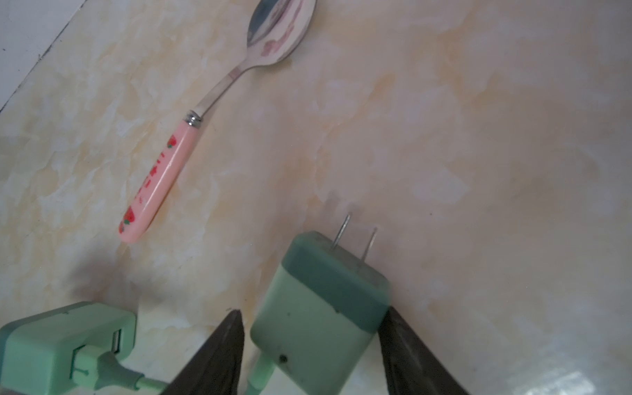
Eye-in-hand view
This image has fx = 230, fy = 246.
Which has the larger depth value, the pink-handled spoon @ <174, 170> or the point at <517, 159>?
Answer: the pink-handled spoon @ <174, 170>
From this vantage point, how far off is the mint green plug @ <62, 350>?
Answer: 11.1 cm
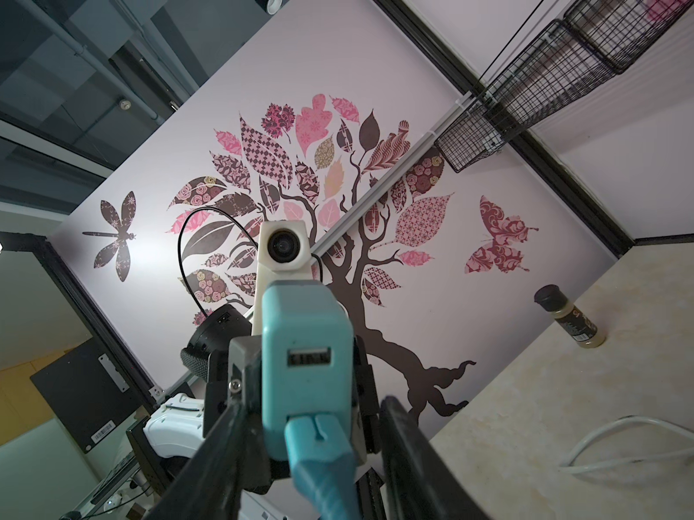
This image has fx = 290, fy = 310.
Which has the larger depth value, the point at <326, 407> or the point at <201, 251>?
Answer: the point at <201, 251>
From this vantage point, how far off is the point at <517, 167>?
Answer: 73.9 cm
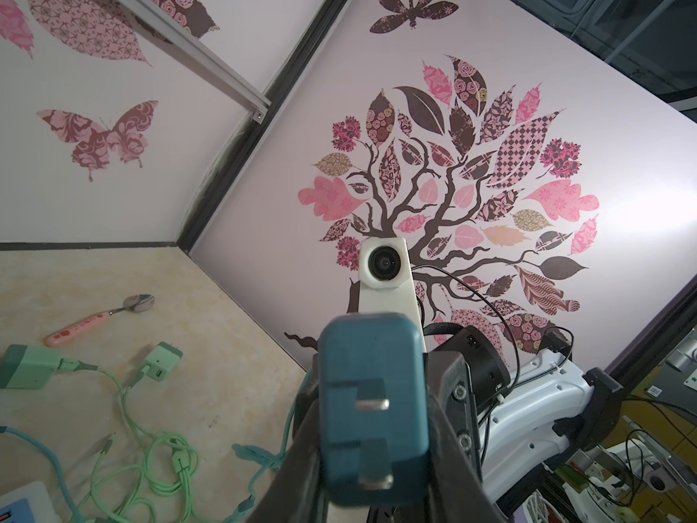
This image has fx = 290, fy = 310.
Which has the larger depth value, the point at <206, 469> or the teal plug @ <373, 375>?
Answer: the point at <206, 469>
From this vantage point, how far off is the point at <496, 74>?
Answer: 67.3 cm
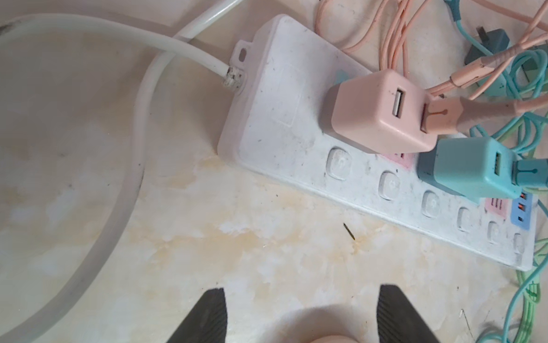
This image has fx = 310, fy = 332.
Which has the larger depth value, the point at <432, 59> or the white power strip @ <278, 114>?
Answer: the point at <432, 59>
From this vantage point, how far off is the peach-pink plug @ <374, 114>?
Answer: 12.8 cm
